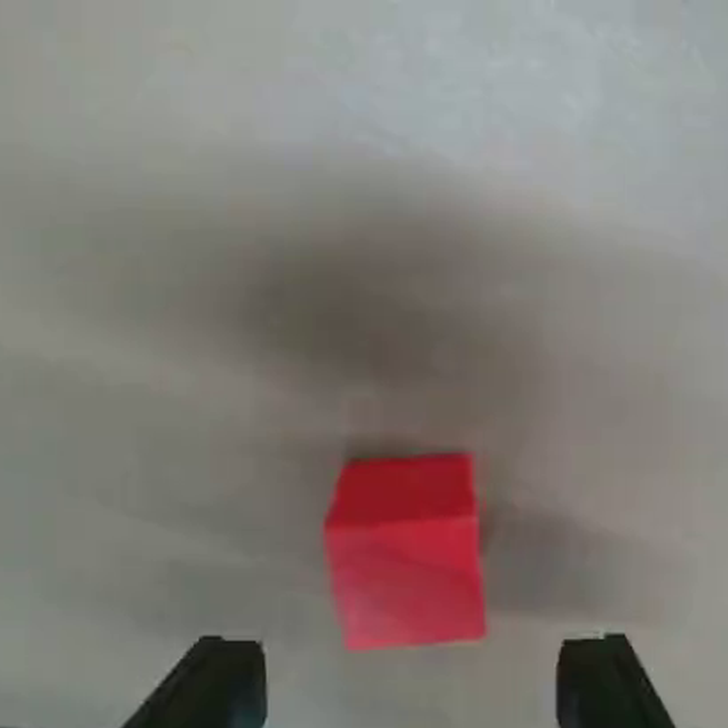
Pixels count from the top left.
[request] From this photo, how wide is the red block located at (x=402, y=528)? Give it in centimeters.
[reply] Approximately 3.4 cm.
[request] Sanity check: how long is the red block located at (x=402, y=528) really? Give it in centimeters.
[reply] About 4.7 cm, I think.
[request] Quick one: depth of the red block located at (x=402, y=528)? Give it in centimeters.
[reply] 15.1 cm or so.
